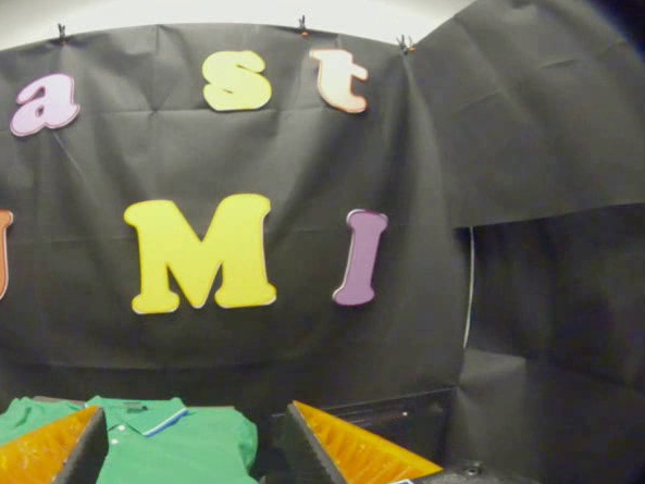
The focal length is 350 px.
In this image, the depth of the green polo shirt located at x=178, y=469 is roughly thirty-one centimetres.
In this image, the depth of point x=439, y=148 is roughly one hundred eleven centimetres.
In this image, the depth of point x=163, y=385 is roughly seventy-eight centimetres.
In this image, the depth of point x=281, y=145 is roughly ninety-three centimetres.
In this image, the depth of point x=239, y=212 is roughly eighty-six centimetres.
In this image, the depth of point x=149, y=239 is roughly seventy-six centimetres.
